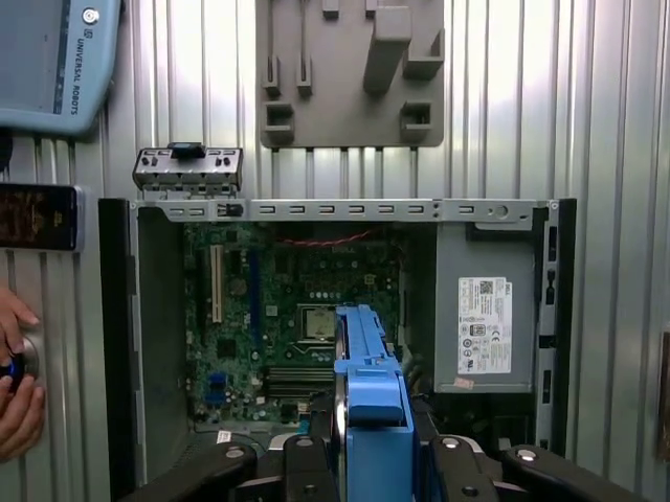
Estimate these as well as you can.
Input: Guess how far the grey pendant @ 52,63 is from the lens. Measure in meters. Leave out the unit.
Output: 0.438
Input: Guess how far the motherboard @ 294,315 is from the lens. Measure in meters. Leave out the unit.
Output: 0.471
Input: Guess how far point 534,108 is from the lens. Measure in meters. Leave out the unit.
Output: 0.470
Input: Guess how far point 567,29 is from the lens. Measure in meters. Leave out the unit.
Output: 0.464
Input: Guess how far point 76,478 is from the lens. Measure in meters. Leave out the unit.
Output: 0.506
